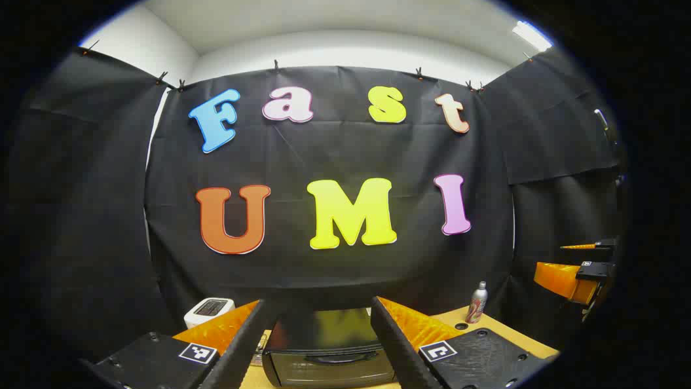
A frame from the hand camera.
Point (218, 87) is at a depth of 786 mm.
Point (276, 227) sits 678 mm from the camera.
The range from the camera to point (327, 321) is 385 mm.
Between point (447, 83) and point (253, 185), the greater distance from the camera belongs to point (447, 83).
From the look of it, point (298, 108) is 819 mm from the camera.
The camera is separated from point (236, 139) by 742 mm.
A string stretched from point (298, 108) to point (253, 185) would measure 425 mm.
